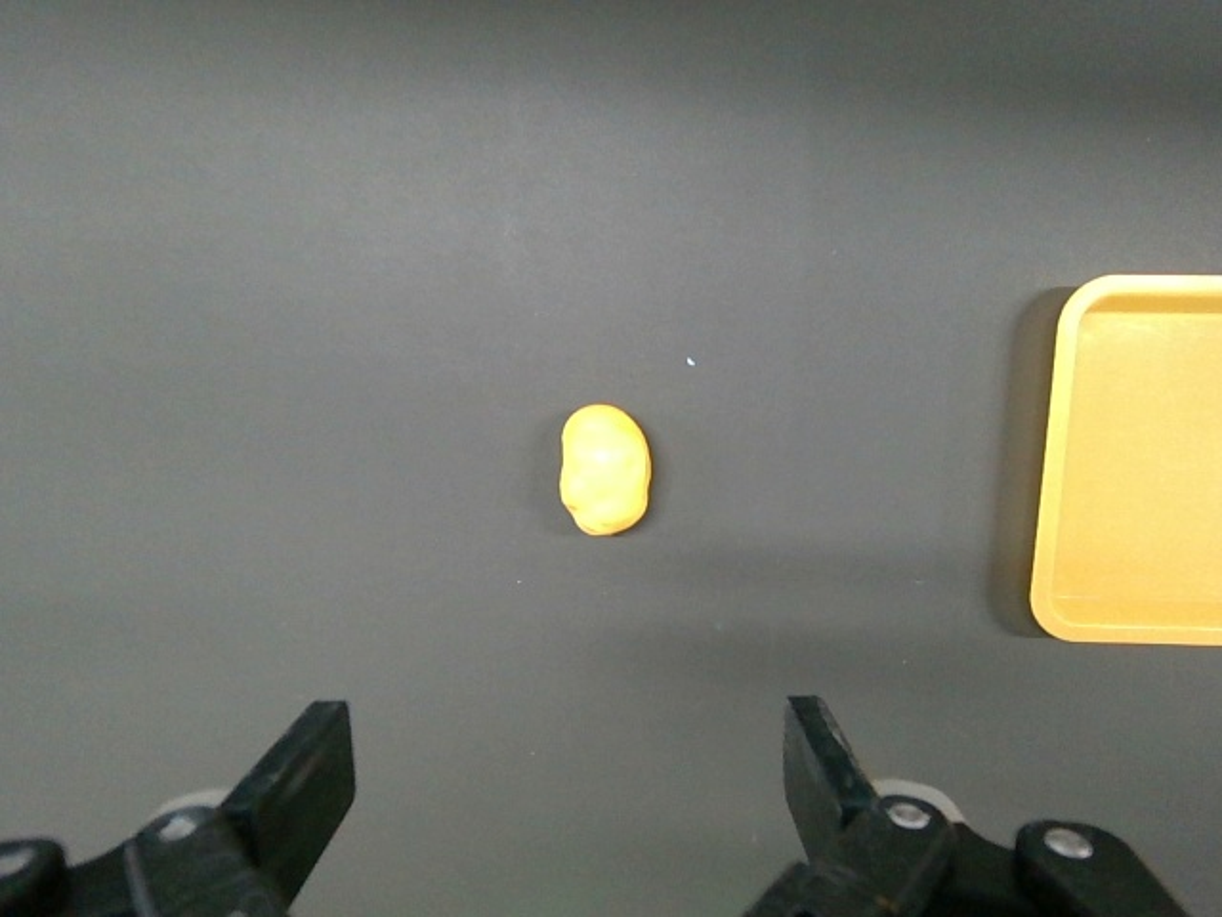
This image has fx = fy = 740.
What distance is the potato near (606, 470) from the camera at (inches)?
That's 20.1in.
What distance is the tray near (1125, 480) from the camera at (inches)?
That's 21.5in.
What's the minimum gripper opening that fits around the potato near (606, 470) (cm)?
Looks like 6.4cm.
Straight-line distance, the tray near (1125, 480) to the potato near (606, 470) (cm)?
About 38.7cm.
